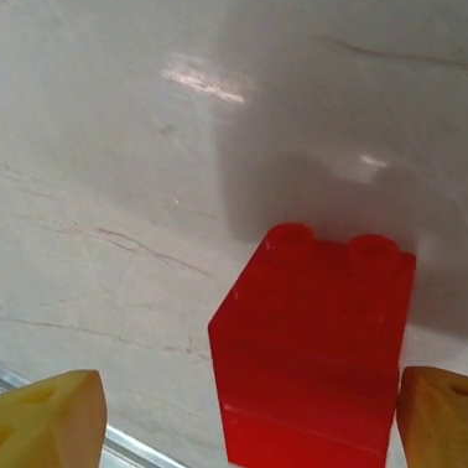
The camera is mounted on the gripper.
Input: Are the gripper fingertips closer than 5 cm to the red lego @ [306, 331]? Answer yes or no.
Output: yes
